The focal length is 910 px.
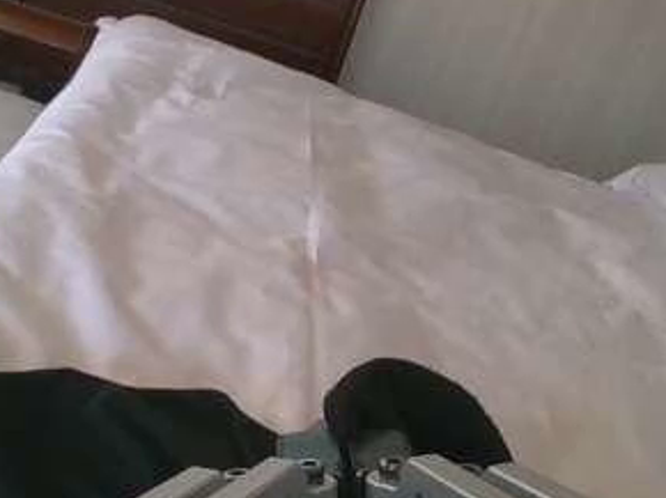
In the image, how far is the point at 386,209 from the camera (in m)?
1.036

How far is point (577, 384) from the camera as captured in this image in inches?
30.04

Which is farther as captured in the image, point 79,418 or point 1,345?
point 1,345

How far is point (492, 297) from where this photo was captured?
35.23 inches

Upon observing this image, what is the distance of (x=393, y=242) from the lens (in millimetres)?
944

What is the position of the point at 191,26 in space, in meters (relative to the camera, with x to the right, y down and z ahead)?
(-0.484, -0.762, 3.067)

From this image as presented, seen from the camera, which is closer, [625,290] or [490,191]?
[625,290]

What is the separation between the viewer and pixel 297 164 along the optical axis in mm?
1049

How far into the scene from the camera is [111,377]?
1.764ft

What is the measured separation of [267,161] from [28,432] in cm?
63.6

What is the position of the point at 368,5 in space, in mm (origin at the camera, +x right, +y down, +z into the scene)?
(136, -950, 3533)

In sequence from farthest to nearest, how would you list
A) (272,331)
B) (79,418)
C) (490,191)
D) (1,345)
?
(490,191) → (272,331) → (1,345) → (79,418)

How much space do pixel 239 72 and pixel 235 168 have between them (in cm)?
50.7

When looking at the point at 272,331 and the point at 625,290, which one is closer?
the point at 272,331

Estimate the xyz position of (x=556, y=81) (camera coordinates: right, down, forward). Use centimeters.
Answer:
(89.8, -67.6, 368.6)

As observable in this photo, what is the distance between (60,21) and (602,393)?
4.057 ft

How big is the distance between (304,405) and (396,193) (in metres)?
0.582

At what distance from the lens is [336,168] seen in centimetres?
109.6

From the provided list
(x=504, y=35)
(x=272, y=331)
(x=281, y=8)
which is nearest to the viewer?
(x=272, y=331)

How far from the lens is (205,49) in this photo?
150.7 cm

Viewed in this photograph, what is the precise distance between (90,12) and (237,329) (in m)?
2.665

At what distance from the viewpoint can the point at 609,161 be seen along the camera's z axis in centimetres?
381.8

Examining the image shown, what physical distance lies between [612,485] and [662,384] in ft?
0.770
